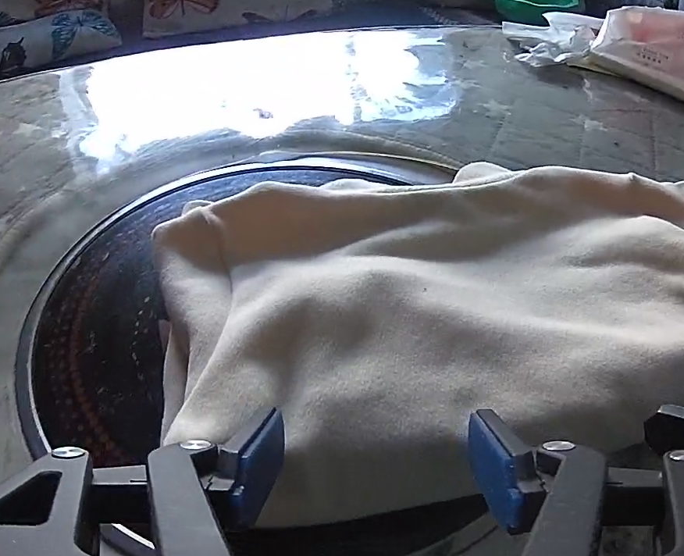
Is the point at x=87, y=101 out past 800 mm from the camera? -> nope
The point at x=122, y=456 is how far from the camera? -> The depth is 189 mm.
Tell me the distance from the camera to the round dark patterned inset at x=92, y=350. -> 224 mm, roughly.
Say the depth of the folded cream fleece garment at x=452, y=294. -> Approximately 222 mm.
